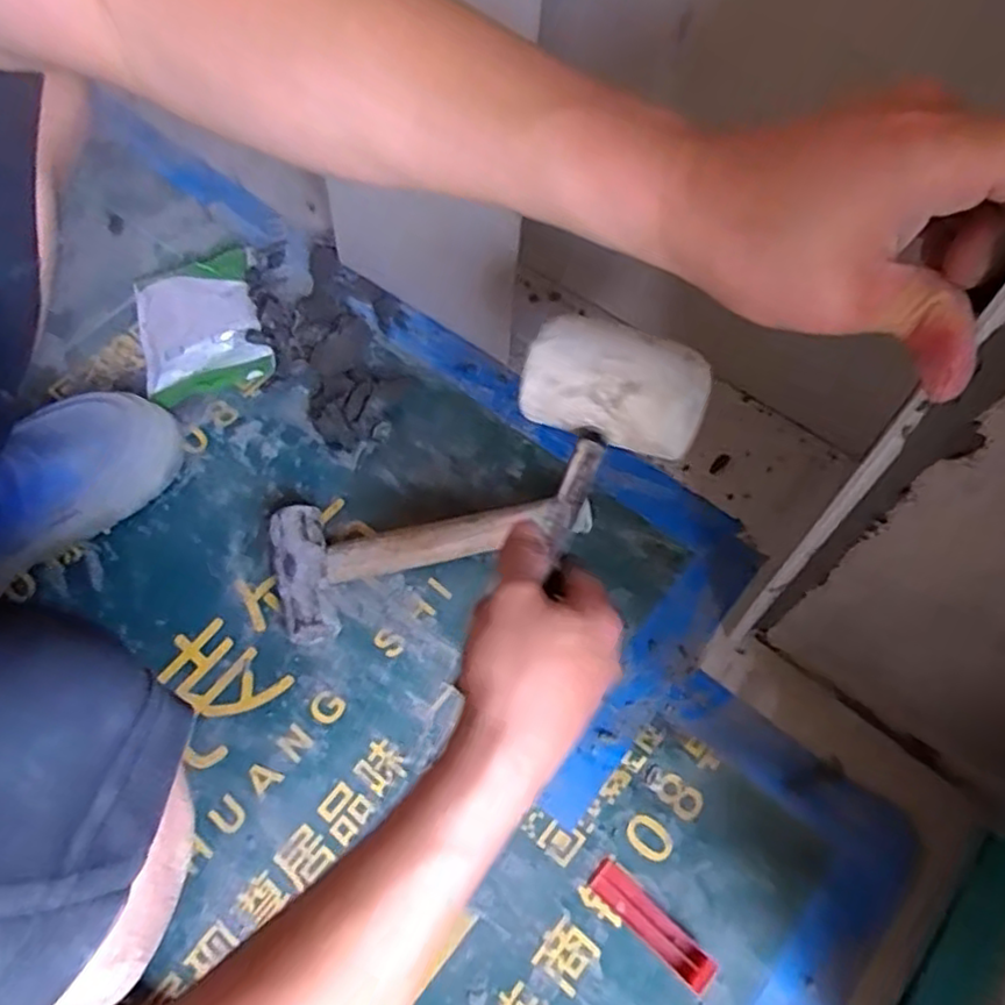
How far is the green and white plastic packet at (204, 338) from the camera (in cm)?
70.0
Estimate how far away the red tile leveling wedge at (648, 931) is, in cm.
47.8
